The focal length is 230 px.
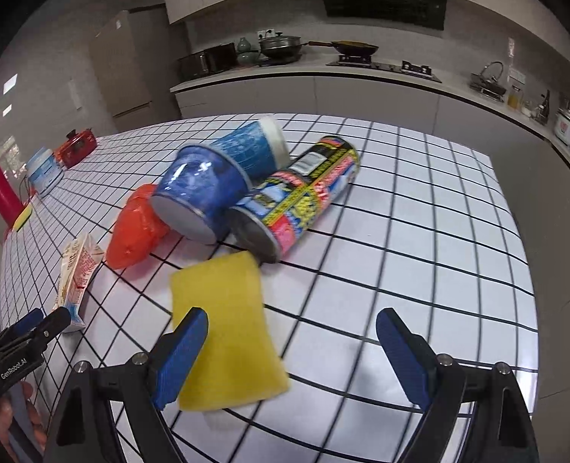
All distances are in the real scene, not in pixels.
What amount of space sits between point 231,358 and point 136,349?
0.309 ft

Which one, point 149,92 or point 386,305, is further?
point 149,92

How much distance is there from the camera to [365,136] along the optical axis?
0.304 metres

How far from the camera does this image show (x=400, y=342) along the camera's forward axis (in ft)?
0.259

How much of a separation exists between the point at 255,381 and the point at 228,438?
1.85 inches

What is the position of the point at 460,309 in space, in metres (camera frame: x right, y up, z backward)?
(0.128, -0.055, -0.127)

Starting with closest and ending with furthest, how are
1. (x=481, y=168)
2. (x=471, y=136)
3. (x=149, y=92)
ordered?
(x=481, y=168) < (x=471, y=136) < (x=149, y=92)

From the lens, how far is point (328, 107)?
4.266 feet

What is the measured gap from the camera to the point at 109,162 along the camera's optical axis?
1.400ft

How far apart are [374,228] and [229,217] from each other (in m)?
0.118

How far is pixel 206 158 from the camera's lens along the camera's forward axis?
0.163 m

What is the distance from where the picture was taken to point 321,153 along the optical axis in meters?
0.187

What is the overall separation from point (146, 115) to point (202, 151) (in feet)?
7.115

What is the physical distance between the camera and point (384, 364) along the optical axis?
11.5 cm

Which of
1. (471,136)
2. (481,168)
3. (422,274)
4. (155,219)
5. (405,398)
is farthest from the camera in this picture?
(471,136)

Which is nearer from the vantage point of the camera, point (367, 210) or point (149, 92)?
point (367, 210)

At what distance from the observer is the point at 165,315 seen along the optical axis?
157 mm

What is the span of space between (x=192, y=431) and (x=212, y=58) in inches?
82.92

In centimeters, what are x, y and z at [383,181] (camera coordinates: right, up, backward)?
(10.5, 5.5, -23.0)

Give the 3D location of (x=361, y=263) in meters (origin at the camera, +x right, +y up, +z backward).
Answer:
(0.057, -0.024, -0.167)

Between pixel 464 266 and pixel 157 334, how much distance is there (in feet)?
0.825

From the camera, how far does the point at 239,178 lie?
0.174m
